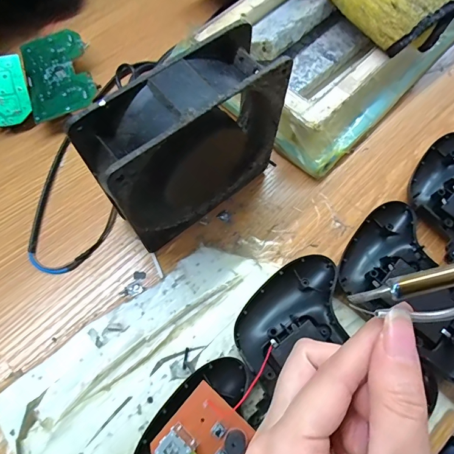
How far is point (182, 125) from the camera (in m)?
0.214
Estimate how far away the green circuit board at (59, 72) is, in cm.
31.3
